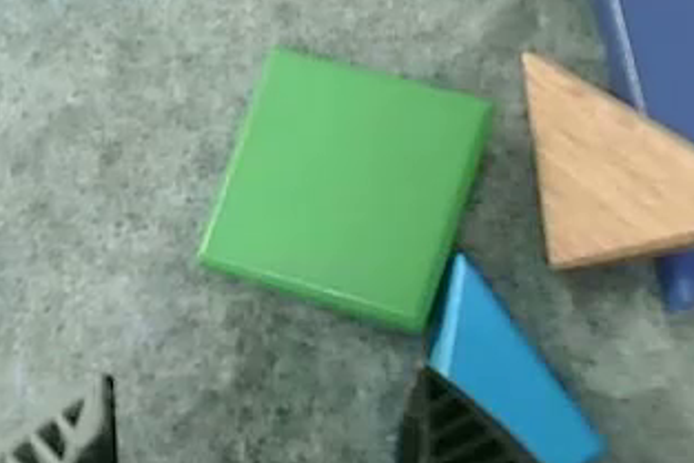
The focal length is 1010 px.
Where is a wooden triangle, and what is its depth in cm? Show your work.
Location: (637, 182)
Endpoints: (593, 264), (670, 132)
Apparent span = √((670 - 593)² + (264 - 132)²) = 153 px
Physical span ≈ 1.9 cm
Depth = focal length × physical span / apparent span = 1010 × 1.9 / 153 = 12.5 cm
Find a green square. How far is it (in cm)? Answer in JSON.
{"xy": [347, 182], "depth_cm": 13.6}
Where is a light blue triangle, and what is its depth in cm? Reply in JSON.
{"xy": [504, 391], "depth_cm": 12.5}
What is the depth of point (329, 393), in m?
0.139
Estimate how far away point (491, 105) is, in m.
0.136
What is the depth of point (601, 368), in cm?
13.7
